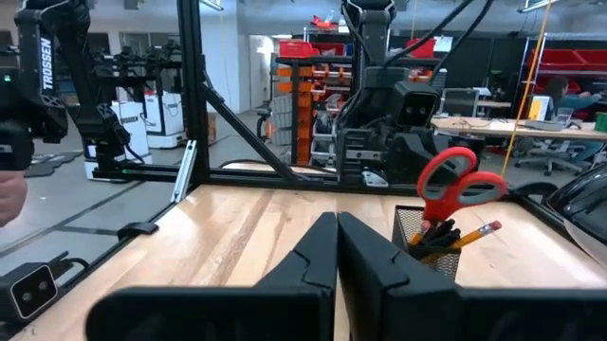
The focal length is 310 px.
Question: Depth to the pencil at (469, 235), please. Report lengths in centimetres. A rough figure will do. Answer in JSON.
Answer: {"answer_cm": 29}

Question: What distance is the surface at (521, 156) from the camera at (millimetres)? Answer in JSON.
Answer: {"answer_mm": 3575}

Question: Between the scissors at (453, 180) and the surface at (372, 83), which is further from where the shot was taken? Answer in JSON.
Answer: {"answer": "surface at (372, 83)"}

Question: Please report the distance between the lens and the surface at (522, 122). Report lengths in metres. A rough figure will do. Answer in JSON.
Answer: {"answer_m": 2.26}

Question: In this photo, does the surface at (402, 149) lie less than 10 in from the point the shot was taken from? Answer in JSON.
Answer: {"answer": false}

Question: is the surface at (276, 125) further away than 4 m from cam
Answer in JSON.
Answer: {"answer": false}

